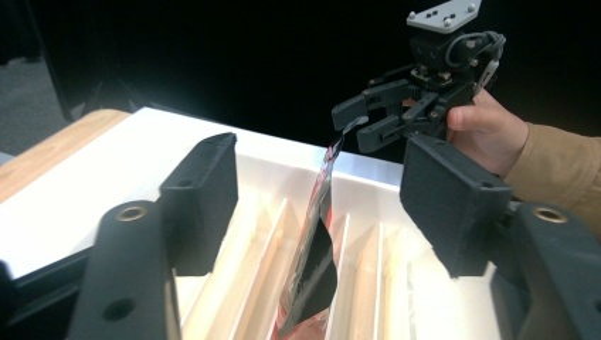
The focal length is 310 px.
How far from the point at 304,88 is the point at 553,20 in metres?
0.648

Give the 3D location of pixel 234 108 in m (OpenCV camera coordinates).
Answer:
(-0.246, -0.231, 1.147)

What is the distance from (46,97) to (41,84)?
17.1 cm

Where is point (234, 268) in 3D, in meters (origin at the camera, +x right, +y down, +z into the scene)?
(-0.052, 0.077, 0.241)

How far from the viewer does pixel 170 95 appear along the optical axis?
3.992ft

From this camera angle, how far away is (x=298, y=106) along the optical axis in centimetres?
105.2

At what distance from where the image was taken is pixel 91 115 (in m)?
0.449

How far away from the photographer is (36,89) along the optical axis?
65.09 inches

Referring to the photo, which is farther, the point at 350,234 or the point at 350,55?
the point at 350,55

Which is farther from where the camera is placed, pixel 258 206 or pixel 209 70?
pixel 209 70

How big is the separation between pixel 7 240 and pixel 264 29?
84.9cm

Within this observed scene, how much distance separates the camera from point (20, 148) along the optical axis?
4.167ft

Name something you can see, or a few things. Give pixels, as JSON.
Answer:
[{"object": "red-and-black snack packet", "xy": [312, 261]}]

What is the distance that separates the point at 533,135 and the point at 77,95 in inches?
53.85

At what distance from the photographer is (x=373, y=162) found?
411 mm

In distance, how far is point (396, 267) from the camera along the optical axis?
0.254 m

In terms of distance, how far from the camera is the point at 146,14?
1.040m

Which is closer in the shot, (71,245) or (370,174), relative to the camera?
(71,245)
